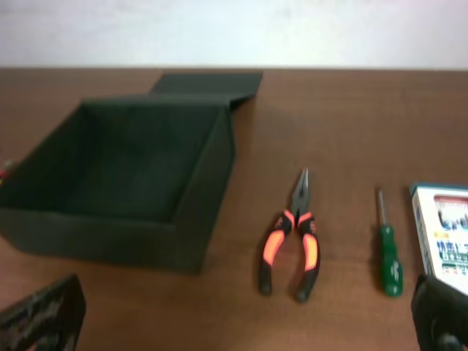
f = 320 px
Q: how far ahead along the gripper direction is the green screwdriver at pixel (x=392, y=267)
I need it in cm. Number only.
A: 14.6
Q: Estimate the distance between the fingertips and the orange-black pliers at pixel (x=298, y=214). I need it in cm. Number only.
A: 24.7
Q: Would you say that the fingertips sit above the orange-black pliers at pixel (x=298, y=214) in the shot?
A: no
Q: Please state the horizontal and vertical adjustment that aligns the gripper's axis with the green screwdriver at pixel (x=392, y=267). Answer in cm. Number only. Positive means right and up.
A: (+12.2, -11.8)
